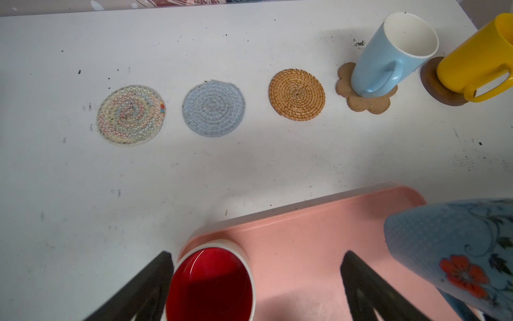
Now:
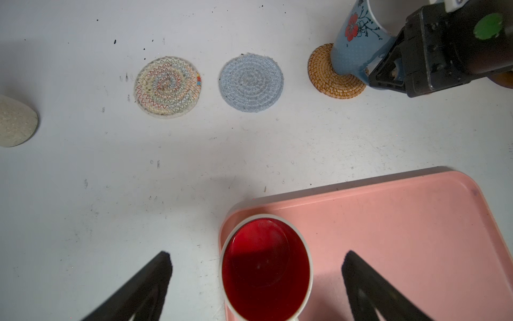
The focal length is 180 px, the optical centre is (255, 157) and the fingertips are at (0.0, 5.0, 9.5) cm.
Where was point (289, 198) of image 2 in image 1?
[249, 220]
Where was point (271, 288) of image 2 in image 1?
[227, 314]
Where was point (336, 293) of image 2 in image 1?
[294, 313]
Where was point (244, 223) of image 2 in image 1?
[193, 252]
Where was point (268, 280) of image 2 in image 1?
[225, 305]
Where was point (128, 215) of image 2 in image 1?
[87, 247]
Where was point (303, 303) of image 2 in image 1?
out of view
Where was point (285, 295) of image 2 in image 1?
out of view
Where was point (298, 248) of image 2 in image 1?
[248, 274]
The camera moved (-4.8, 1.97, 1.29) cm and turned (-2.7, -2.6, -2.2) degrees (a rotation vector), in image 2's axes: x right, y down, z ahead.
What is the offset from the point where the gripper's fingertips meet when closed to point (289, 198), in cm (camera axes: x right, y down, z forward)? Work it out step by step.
Same point in image 1: (249, 220)
Lens distortion: small
Without the rotation = (249, 220) rotated by (2.7, 2.6, 2.2) degrees = (255, 210)
Shift in x = 255 - 289 = -34 px
Pixels from centre = 255 - 255 = 0 px
Depth = (focal length · move right - pixels from centre · move ahead) / shift = (180 · (-4.8) - 0 · 1.29) / (-34) = (-864 - 0) / (-34) = -864 / (-34) = 25.4 cm
Right of the camera ≈ 4.8 cm
Down from the camera ≈ 5.4 cm
From the fingertips = (right, down, depth) - fingertips = (4.8, 5.4, 25.4) - (0.0, 5.0, 9.5) = (4.8, 0.4, 15.9) cm
Between the fingers? no
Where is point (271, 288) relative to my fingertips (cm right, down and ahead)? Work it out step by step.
Same point in image 1: (227, 314)
Lens distortion: small
Without the rotation = (227, 314) rotated by (2.7, 2.6, 2.2) degrees = (231, 298)
Shift in x = 231 - 271 = -40 px
Pixels from centre = 231 - 255 = -24 px
Depth = (focal length · move right - pixels from centre · move ahead) / shift = (180 · (-4.8) - (-24) · 1.29) / (-40) = (-864 - (-30.96)) / (-40) = -833.04 / (-40) = 20.8 cm
Right of the camera ≈ 1.9 cm
Down from the camera ≈ 14.2 cm
From the fingertips = (right, down, depth) - fingertips = (1.9, 14.2, 20.8) - (0.0, 5.0, 9.5) = (1.9, 9.2, 11.3) cm
Between the fingers? no
